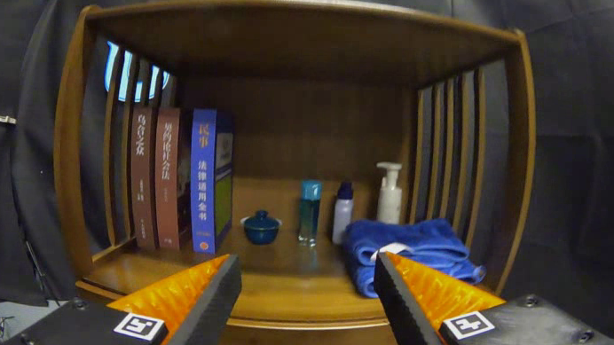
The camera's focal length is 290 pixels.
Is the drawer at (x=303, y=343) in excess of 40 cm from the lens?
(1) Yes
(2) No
(2)
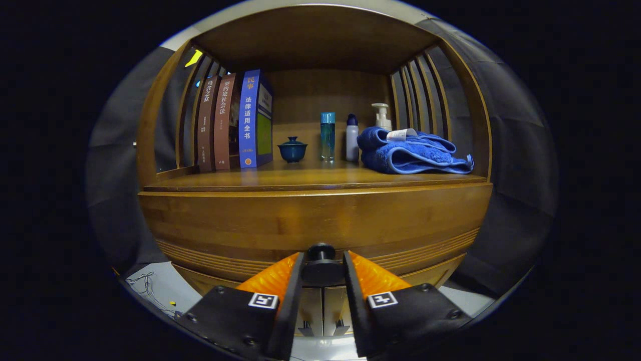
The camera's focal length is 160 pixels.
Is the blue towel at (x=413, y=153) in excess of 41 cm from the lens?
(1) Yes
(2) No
(2)
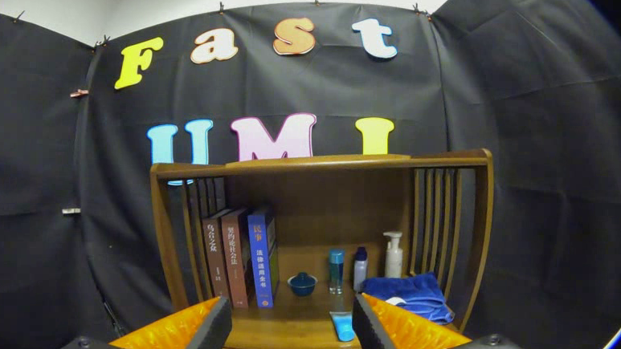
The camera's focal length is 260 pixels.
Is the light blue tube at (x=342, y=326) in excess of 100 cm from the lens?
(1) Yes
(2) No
(2)
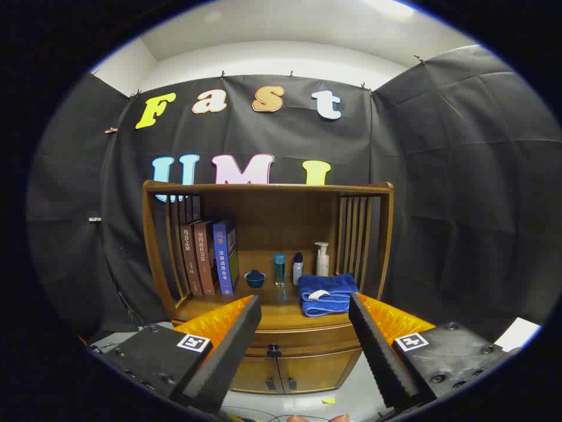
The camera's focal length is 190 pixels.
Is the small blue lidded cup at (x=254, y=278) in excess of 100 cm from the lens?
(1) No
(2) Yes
(1)
